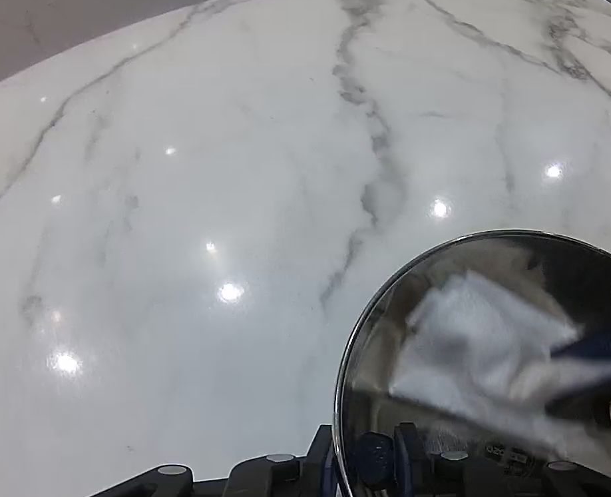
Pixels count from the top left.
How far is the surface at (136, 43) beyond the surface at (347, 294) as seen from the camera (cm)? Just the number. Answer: 15.8
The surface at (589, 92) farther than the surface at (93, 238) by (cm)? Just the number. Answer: 8.2
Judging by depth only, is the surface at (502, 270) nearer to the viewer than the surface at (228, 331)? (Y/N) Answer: Y.
